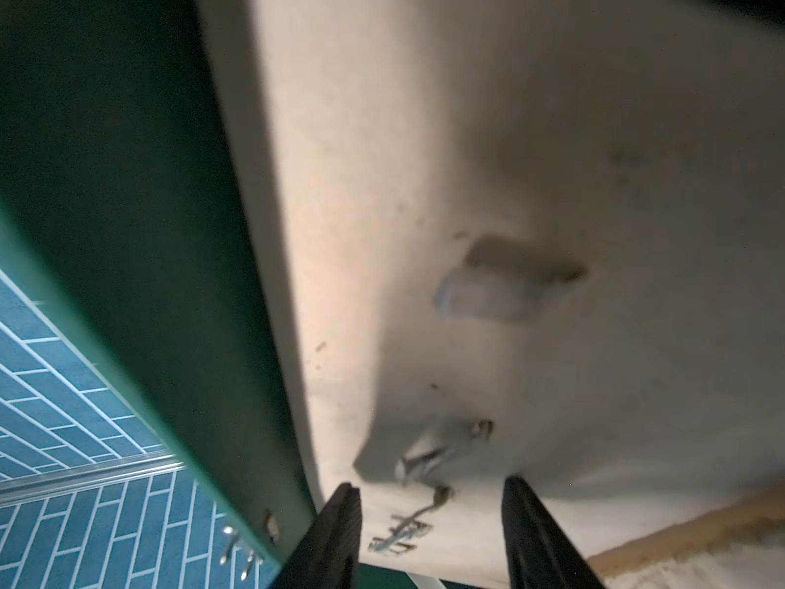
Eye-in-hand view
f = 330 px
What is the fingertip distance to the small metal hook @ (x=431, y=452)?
0.017 metres
